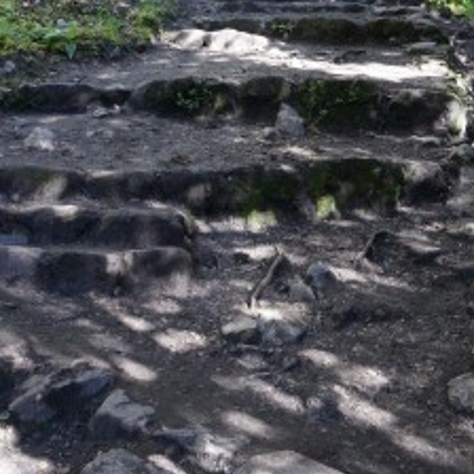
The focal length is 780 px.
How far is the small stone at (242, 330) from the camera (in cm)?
277.8
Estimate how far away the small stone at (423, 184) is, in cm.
397.9
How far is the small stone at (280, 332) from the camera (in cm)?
279.3
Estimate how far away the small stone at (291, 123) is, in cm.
469.5
